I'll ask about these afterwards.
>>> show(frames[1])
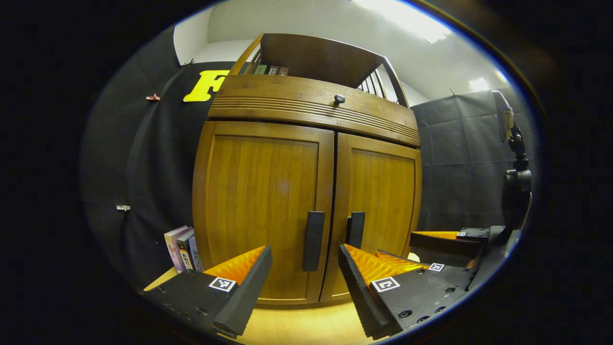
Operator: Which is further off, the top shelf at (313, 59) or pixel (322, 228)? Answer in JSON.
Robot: {"answer": "top shelf at (313, 59)"}
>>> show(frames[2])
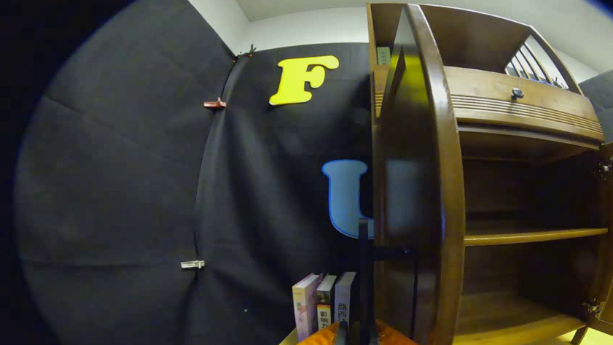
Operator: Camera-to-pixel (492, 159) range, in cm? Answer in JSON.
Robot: {"answer_cm": 58.8}
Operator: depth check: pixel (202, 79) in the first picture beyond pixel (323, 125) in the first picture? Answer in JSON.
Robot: {"answer": true}
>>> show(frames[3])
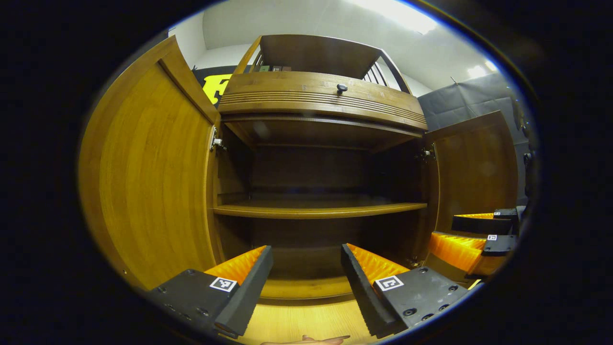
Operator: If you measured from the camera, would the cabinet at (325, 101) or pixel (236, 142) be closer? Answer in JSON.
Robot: {"answer": "cabinet at (325, 101)"}
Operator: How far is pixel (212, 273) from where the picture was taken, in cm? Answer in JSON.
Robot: {"answer_cm": 7.6}
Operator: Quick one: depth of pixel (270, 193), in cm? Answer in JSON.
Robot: {"answer_cm": 64.5}
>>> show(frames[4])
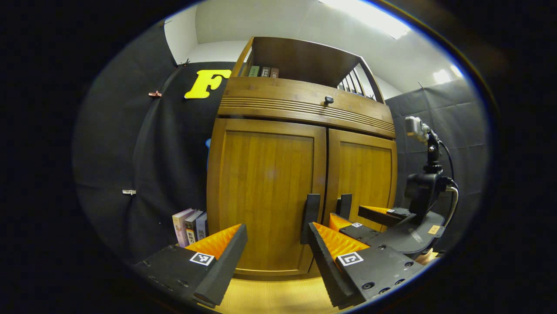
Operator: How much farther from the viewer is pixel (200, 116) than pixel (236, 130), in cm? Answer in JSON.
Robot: {"answer_cm": 41.4}
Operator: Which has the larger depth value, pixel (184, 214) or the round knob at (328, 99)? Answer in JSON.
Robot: {"answer": "pixel (184, 214)"}
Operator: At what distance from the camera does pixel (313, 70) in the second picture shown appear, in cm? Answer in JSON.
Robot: {"answer_cm": 99.6}
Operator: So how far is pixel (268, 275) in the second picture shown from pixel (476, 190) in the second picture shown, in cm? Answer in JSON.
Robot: {"answer_cm": 81.6}
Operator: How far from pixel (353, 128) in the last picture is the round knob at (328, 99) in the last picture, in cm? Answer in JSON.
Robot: {"answer_cm": 11.4}
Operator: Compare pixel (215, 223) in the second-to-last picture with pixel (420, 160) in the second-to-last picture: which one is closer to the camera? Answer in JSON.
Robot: {"answer": "pixel (215, 223) in the second-to-last picture"}
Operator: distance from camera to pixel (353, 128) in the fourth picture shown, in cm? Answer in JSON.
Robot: {"answer_cm": 34.2}
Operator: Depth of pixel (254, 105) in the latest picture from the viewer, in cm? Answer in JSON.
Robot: {"answer_cm": 32.5}
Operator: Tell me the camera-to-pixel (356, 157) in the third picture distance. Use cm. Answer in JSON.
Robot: {"answer_cm": 66.4}
